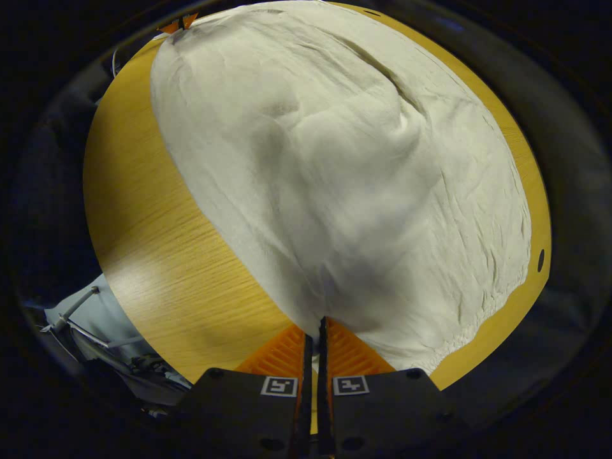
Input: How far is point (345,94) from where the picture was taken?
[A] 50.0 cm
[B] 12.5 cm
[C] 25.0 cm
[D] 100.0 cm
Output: [B] 12.5 cm
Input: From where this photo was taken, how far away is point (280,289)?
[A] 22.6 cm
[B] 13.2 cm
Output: [B] 13.2 cm
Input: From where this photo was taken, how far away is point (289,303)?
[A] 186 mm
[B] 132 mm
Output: [B] 132 mm
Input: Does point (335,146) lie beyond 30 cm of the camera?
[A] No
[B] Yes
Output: [A] No
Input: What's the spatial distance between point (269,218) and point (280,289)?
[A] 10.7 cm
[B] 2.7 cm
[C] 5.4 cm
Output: [C] 5.4 cm
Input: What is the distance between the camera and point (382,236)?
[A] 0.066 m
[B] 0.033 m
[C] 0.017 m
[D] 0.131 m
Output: [D] 0.131 m
